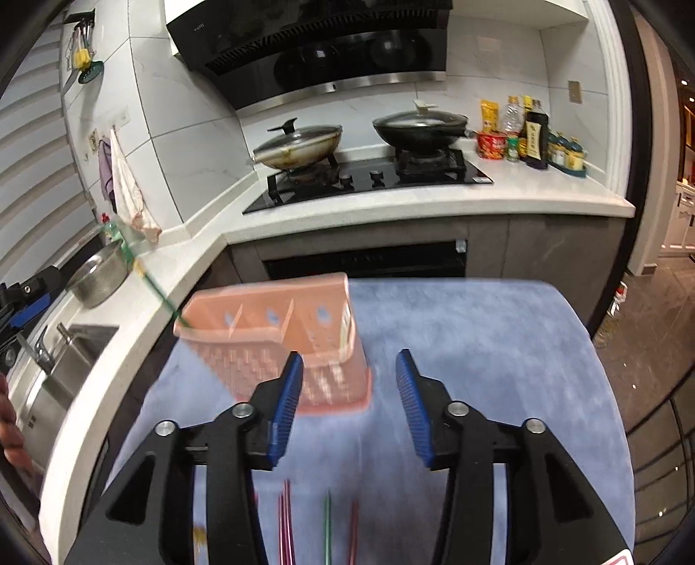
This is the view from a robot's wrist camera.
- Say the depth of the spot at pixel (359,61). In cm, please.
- Around 72.0 centimetres
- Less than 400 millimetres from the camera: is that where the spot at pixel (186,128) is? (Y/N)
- N
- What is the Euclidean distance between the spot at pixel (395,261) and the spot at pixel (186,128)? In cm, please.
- Around 83.2 centimetres
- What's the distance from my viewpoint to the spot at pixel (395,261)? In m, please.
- Around 0.734 metres
